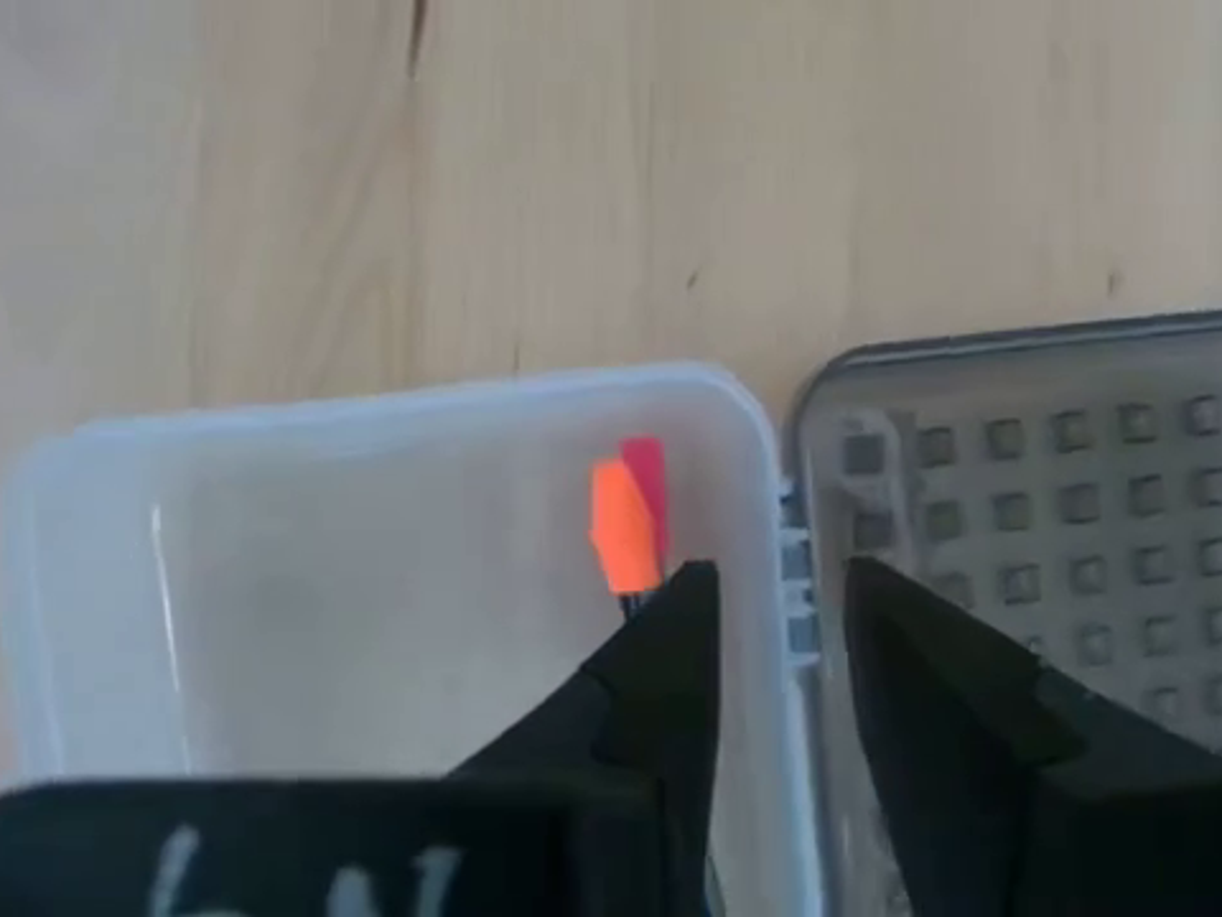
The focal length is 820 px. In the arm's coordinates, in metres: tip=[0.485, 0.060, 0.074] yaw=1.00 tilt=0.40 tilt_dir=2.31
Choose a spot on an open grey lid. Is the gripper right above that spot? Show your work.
Open grey lid: at (1113, 538)
Going straight down, the gripper lands at: (720, 551)
Offset right in the picture ≈ 0.092 m
Offset up in the picture ≈ 0.002 m
Picture right, in the arm's axes = (cos(yaw), sin(yaw)) = (cos(1.00), sin(1.00)) = (0.540, 0.841)
Picture up, in the arm's axes = (-sin(yaw), cos(yaw)) = (-0.841, 0.540)
Move = offset right * picture right + offset up * picture up = 0.092 * (0.540, 0.841) + 0.002 * (-0.841, 0.540) = (0.048, 0.078) m
Target = tip + move = (0.485, 0.060) + (0.048, 0.078) = (0.533, 0.138) m
Length of the move = sqrt(0.048^2 + 0.078^2) = 0.092 m
Lined up (within 0.02 m)? 0.092 >= 0.02, so no
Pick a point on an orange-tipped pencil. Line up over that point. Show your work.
Orange-tipped pencil: at (625, 520)
Going straight down, the gripper lands at: (720, 551)
Offset right in the picture ≈ -0.020 m
Offset up in the picture ≈ 0.006 m
Picture right, in the arm's axes = (cos(yaw), sin(yaw)) = (cos(1.00), sin(1.00)) = (0.540, 0.841)
Picture up, in the arm's axes = (-sin(yaw), cos(yaw)) = (-0.841, 0.540)
Move = offset right * picture right + offset up * picture up = -0.020 * (0.540, 0.841) + 0.006 * (-0.841, 0.540) = (-0.016, -0.014) m
Target = tip + move = (0.485, 0.060) + (-0.016, -0.014) = (0.469, 0.046) m
Length of the move = sqrt((-0.016)^2 + (-0.014)^2) = 0.021 m
Already lined up (within 0.02 m)? 0.021 >= 0.02, so no
